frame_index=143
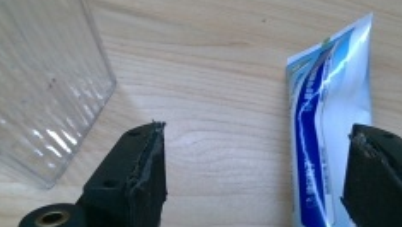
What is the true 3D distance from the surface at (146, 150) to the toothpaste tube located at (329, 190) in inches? 3.8
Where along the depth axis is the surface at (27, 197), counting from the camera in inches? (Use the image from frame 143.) 8.0
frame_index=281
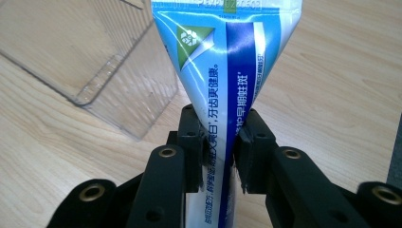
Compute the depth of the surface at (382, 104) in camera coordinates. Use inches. 8.9
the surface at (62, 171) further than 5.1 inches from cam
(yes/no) yes
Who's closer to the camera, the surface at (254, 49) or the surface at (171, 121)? surface at (254, 49)
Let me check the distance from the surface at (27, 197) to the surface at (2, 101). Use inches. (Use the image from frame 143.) 2.9
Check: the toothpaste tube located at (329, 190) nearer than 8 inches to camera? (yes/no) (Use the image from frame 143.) yes
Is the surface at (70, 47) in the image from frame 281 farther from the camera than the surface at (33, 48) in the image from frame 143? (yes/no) yes
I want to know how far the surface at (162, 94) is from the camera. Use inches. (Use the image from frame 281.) 8.0
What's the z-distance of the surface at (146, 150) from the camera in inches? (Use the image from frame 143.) 3.6
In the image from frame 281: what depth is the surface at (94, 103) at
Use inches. 4.7
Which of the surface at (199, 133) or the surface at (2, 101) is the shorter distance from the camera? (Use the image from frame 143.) surface at (2, 101)
